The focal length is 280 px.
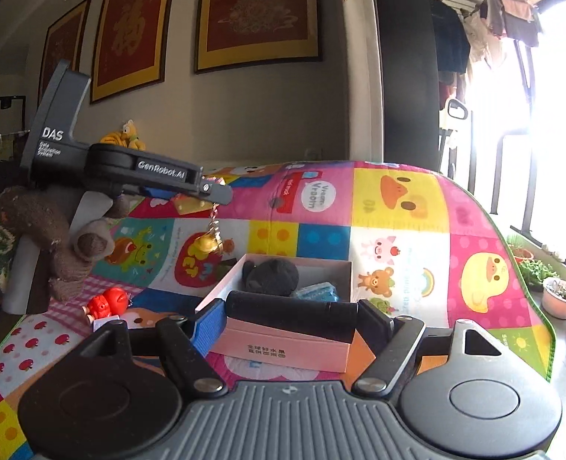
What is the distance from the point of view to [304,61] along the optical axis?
1.220m

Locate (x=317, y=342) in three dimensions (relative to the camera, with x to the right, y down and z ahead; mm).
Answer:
(40, 131, 303)

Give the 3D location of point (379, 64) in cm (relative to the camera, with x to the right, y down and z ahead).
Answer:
(27.0, -47.5, 65.1)

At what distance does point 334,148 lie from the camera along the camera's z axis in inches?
51.87

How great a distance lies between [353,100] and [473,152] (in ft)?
10.096

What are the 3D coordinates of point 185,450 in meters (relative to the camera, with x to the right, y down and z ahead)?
(-0.017, 0.038, 0.034)

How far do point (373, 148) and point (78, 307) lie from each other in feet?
2.694

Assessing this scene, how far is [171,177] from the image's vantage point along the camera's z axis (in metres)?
0.175

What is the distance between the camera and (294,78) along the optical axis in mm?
1258

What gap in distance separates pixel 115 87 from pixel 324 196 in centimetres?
174.5

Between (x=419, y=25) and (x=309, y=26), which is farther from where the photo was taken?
(x=309, y=26)

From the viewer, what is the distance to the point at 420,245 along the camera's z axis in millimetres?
483

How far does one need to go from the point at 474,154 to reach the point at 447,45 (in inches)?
73.94

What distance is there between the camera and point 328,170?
25.22 inches

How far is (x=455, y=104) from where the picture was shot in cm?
117.5

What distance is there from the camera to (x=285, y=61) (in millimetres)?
1235

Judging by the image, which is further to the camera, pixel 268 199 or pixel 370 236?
pixel 268 199

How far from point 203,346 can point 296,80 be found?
4.630ft

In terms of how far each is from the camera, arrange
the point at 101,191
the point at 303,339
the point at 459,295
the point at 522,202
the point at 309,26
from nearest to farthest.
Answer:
the point at 101,191
the point at 303,339
the point at 459,295
the point at 309,26
the point at 522,202

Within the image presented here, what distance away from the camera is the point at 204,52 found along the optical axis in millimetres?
1281

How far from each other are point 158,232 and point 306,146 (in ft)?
3.043

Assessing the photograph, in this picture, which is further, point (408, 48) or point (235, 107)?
point (235, 107)

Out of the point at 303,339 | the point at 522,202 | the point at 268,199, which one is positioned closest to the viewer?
the point at 303,339
